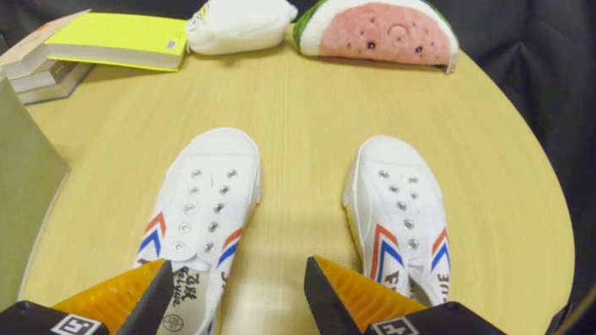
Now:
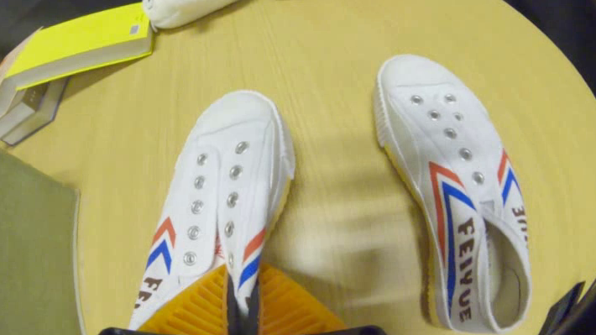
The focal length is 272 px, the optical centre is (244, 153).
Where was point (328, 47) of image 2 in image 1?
[329, 111]
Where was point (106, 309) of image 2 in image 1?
[54, 277]
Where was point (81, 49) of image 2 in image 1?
[121, 45]
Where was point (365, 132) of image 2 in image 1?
[335, 190]
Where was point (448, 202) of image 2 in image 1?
[383, 256]
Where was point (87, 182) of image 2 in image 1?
[82, 161]
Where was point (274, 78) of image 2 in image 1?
[274, 125]
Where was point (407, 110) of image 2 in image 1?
[373, 180]
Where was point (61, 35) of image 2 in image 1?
[105, 25]
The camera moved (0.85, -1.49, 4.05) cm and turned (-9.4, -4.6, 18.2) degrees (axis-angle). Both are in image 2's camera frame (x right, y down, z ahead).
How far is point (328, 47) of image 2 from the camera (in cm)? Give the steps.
Same point in image 1: (329, 111)
Lens distortion: too large to triangulate
Depth ≈ 27.9 cm
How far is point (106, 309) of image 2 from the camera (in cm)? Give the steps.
Same point in image 1: (54, 277)
Lens distortion: too large to triangulate
Depth ≈ 21.3 cm
